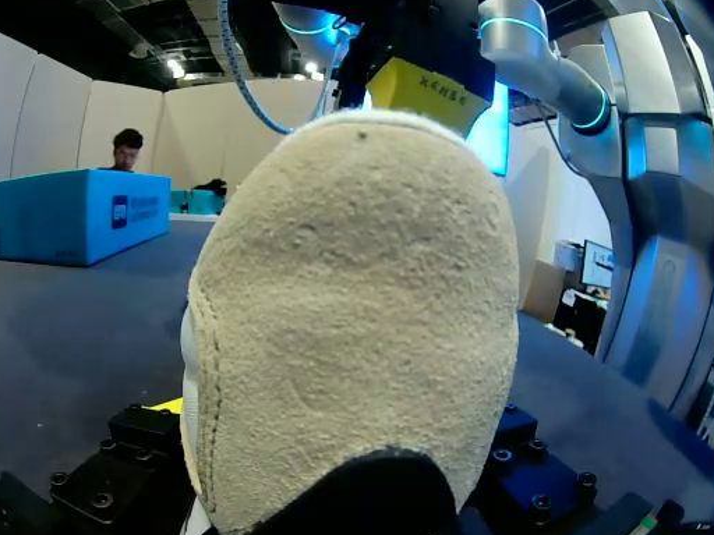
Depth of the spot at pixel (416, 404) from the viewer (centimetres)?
It's about 4.6 centimetres away.
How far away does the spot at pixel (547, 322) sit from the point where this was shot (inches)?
It's roughly 97.1 inches from the lens.
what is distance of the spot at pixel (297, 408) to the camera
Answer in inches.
The depth is 1.7 inches.
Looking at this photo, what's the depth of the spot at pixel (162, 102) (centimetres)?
About 208.7 centimetres.
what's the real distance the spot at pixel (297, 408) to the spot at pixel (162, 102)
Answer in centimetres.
approx 322.3 centimetres
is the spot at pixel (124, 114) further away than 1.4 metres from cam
yep
